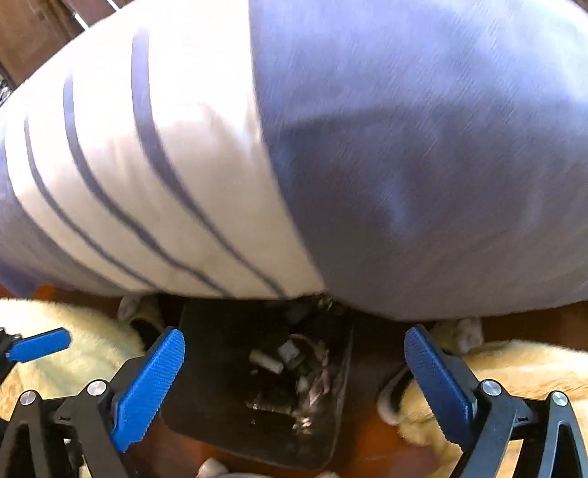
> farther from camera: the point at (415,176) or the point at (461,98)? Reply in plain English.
Between the point at (415,176) and the point at (461,98), the one lying at greater depth is the point at (415,176).
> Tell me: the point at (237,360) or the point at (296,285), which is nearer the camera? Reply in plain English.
From the camera's viewpoint, the closer of the point at (237,360) and the point at (296,285) is the point at (296,285).
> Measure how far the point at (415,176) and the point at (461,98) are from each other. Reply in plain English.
The distance of the point at (415,176) from the point at (461,98) is about 1.3 in.
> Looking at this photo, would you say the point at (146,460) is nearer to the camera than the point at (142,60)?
no
